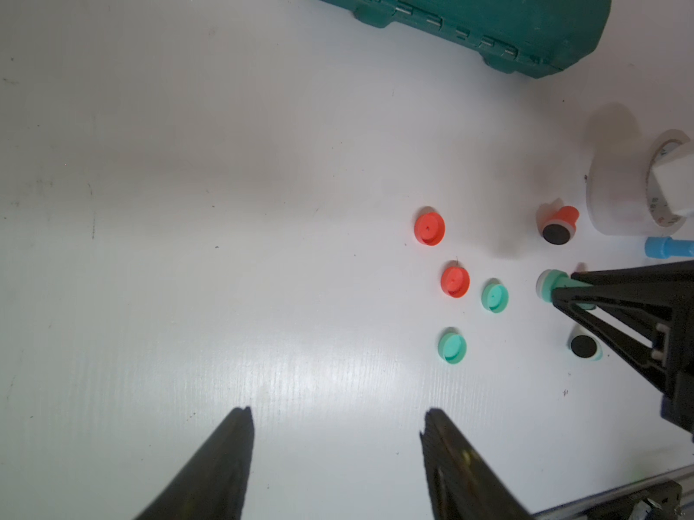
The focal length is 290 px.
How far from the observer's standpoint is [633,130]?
1.115 feet

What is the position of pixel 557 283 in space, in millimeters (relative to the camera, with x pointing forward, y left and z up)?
(240, -170, -18)

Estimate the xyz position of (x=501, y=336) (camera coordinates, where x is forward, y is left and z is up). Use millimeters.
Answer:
(298, -155, -72)

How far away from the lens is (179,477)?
65mm

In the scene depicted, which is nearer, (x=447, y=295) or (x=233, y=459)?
(x=233, y=459)

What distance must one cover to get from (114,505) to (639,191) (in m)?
0.494

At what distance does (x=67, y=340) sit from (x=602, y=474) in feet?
1.920

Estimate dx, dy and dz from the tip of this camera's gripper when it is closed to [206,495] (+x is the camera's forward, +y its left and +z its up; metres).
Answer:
(-0.032, 0.029, 0.001)

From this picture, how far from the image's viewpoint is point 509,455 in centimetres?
32.0

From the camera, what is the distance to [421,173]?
248 mm

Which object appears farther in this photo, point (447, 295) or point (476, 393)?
point (476, 393)

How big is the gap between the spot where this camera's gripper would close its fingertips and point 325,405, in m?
0.155

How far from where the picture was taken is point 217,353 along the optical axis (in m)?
0.203

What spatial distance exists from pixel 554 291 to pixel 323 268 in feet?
0.609

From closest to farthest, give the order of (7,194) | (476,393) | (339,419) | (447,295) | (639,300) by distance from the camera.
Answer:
(7,194) < (639,300) < (339,419) < (447,295) < (476,393)

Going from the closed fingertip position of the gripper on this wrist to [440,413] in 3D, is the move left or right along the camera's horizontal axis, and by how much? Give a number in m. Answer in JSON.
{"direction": "right", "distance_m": 0.031}

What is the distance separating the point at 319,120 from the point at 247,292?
0.129 metres

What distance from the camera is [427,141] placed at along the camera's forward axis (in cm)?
24.7

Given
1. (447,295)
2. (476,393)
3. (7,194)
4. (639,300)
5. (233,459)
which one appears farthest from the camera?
(476,393)

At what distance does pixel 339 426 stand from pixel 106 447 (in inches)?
6.40

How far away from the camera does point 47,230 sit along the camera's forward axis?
0.164 meters

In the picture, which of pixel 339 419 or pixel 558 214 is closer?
pixel 339 419

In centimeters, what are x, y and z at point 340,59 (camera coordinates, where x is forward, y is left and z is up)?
(21.5, 0.5, 14.0)

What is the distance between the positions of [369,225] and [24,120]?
0.218m

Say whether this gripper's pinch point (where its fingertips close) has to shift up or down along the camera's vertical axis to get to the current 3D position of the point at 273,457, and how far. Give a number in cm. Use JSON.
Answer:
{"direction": "down", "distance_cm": 9.4}

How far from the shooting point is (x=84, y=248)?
17.1 cm

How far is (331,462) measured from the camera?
0.244m
